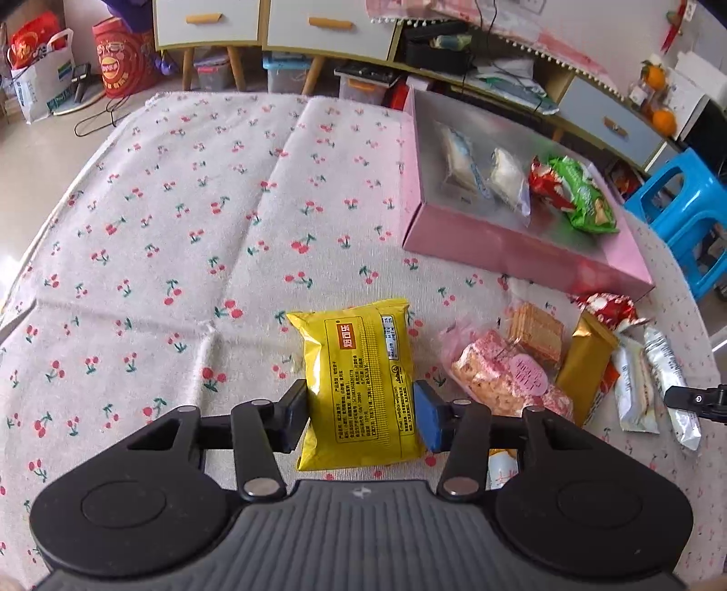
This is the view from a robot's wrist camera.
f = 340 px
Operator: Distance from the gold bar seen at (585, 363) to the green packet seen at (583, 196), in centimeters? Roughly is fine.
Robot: ~19 centimeters
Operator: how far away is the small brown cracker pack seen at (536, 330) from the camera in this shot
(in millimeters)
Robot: ~198 millimeters
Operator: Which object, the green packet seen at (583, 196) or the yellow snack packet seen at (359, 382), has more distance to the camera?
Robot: the green packet
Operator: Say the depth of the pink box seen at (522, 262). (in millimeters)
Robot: ~229 millimeters
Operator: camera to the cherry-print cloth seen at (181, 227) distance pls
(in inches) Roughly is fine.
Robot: ~8 inches
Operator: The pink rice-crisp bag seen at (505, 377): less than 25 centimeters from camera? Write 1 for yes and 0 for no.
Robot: 1
